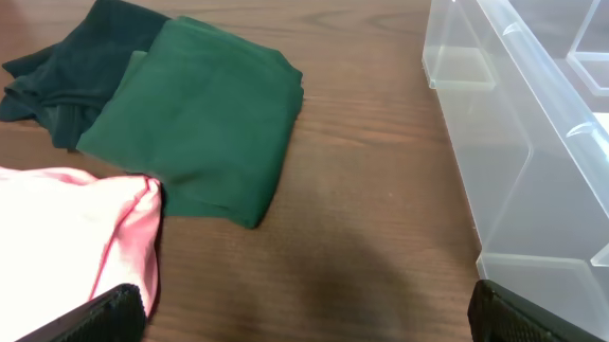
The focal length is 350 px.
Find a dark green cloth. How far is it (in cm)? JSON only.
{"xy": [193, 126], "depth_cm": 23.8}
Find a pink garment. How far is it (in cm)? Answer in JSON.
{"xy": [56, 226], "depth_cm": 20.1}
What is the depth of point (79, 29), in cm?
37.4
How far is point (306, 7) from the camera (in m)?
0.50
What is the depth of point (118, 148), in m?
0.22
